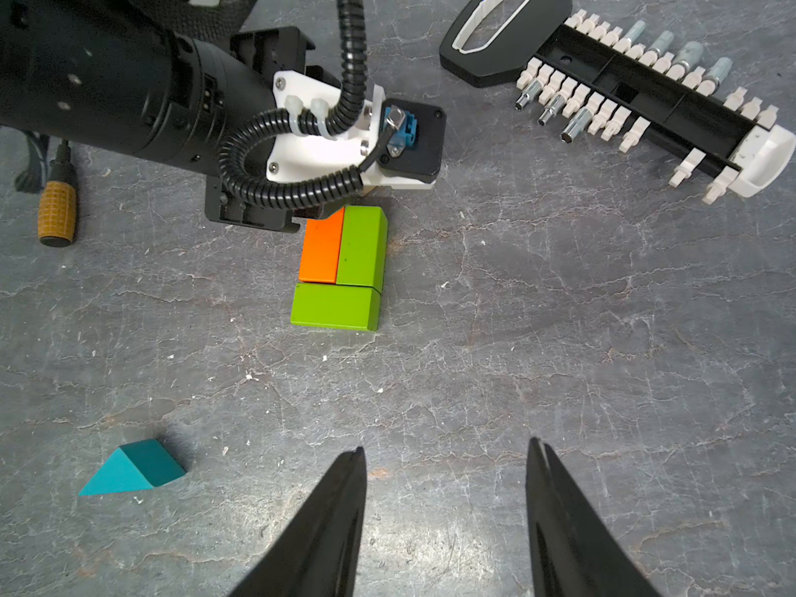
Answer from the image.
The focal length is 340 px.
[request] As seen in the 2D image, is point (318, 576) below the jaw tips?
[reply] Yes.
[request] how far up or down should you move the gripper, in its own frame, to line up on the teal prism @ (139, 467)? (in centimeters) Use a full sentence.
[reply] The gripper's vertical error to the teal prism @ (139, 467), expressed in its own frame, is 12.7cm down.
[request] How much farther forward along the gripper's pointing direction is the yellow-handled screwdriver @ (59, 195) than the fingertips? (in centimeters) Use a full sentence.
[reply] The axial distance from the jaws to the yellow-handled screwdriver @ (59, 195) is 24.4cm.
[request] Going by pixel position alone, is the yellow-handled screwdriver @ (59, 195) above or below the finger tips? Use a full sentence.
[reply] The yellow-handled screwdriver @ (59, 195) appears above the finger tips in the picture.
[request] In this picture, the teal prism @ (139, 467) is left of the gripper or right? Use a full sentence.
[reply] To line up with the teal prism @ (139, 467), the gripper must shift left.
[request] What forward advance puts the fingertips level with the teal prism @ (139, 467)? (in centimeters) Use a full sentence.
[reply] Along the gripper's pointing direction, the teal prism @ (139, 467) lies ahead of the fingertips by 9.9cm.
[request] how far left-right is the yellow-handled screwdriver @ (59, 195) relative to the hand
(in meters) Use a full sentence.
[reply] The arm's lateral step to align the jaws with the yellow-handled screwdriver @ (59, 195) is 0.351m to the left.
